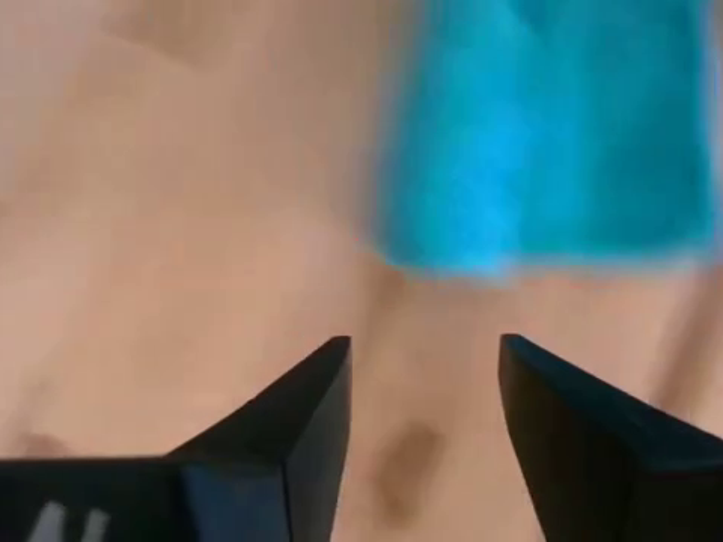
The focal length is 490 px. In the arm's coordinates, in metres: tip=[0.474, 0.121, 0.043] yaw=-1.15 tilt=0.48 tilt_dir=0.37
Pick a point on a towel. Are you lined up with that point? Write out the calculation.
Towel: at (558, 136)
Going straight down, the gripper lands at: (410, 348)
Gap right in the image: about 0.051 m
Gap up in the image: about 0.072 m
Image right, in the arm's axes = (cos(yaw), sin(yaw)) = (cos(-1.15), sin(-1.15)) = (0.408, -0.913)
Image up, in the arm's axes = (-sin(yaw), cos(yaw)) = (0.913, 0.408)
Move = gap right * image right + gap up * image up = 0.051 * (0.408, -0.913) + 0.072 * (0.913, 0.408) = (0.087, -0.017) m
Target = tip + move = (0.474, 0.121) + (0.087, -0.017) = (0.561, 0.104) m
Distance to move = sqrt(0.087^2 + (-0.017)^2) = 0.089 m
Lined up (within 0.02 m)? 0.089 >= 0.02, so no
